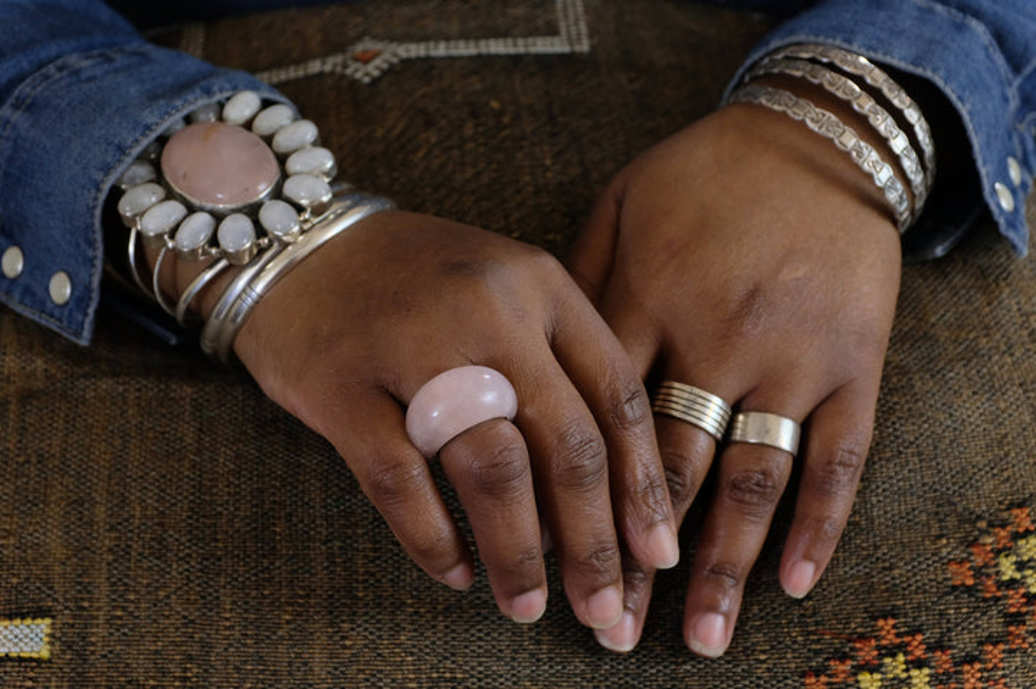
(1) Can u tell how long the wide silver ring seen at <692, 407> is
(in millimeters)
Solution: I'd say 23 millimeters.
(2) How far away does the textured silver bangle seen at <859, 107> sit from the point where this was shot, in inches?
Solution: Looks like 17.2 inches.
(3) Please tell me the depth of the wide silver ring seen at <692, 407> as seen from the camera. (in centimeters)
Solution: It's about 40.3 centimeters away.
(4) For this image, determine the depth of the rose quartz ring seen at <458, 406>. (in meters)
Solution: Estimated at 0.357 meters.
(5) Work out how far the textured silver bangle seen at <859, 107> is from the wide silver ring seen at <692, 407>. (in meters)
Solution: Looks like 0.113 meters.
